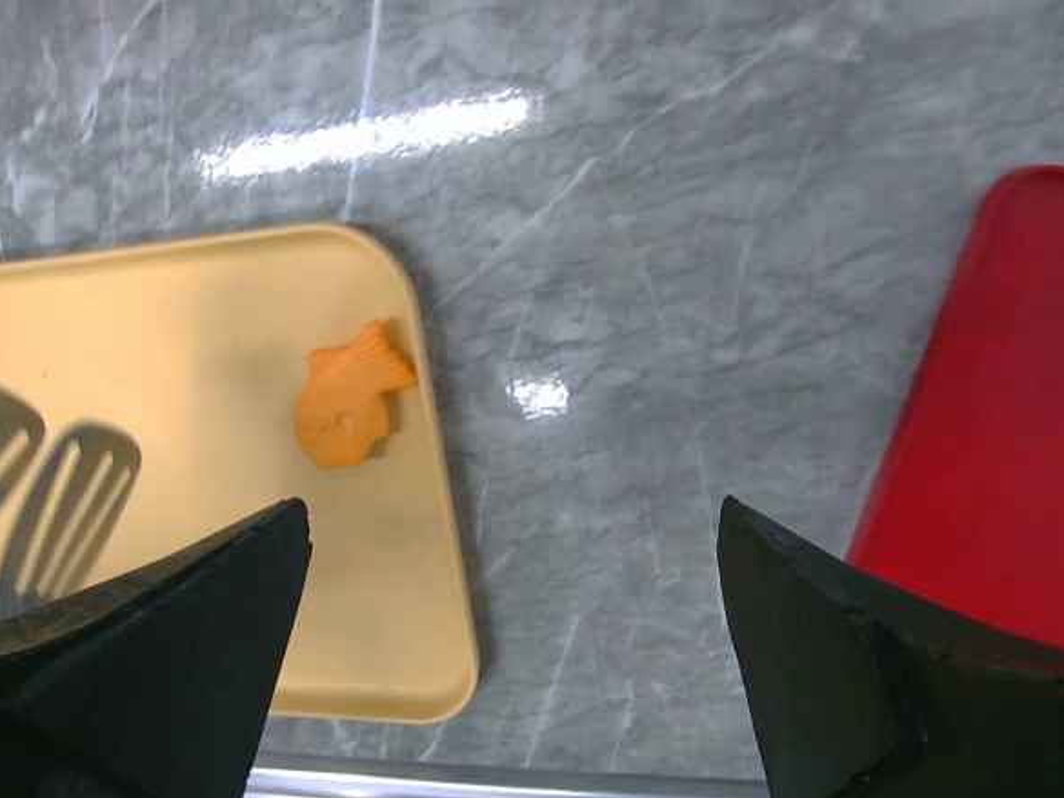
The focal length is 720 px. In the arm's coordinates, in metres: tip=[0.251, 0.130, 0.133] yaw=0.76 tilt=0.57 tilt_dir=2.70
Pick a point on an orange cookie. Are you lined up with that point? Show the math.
Orange cookie: pixel (341, 413)
Where the gripper would land: (601, 368)
Offset right in the picture ≈ -0.096 m
Offset up in the picture ≈ -0.017 m
Picture right, in the arm's axes = (cos(yaw), sin(yaw)) = (cos(0.76), sin(0.76)) = (0.725, 0.689)
Picture up, in the arm's axes = (-sin(yaw), cos(yaw)) = (-0.689, 0.725)
Move = offset right · picture right + offset up · picture up = -0.096 · (0.725, 0.689) + (-0.017) · (-0.689, 0.725) = (-0.058, -0.078) m
Target = tip + move = (0.251, 0.130) + (-0.058, -0.078) = (0.193, 0.052) m
Distance to move = √((-0.058)² + (-0.078)²) = 0.097 m
Lined up (within 0.02 m)? 0.097 ≥ 0.02, so no
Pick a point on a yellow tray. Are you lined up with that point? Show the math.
Yellow tray: pixel (175, 344)
Where the gripper would land: (601, 368)
Offset right in the picture ≈ -0.178 m
Offset up in the picture ≈ 0.003 m
Picture right, in the arm's axes = (cos(yaw), sin(yaw)) = (cos(0.76), sin(0.76)) = (0.725, 0.689)
Picture up, in the arm's axes = (-sin(yaw), cos(yaw)) = (-0.689, 0.725)
Move = offset right · picture right + offset up · picture up = -0.178 · (0.725, 0.689) + 0.003 · (-0.689, 0.725) = (-0.131, -0.120) m
Target = tip + move = (0.251, 0.130) + (-0.131, -0.120) = (0.120, 0.010) m
Distance to move = √((-0.131)² + (-0.120)²) = 0.178 m
Lined up (within 0.02 m)? 0.178 ≥ 0.02, so no
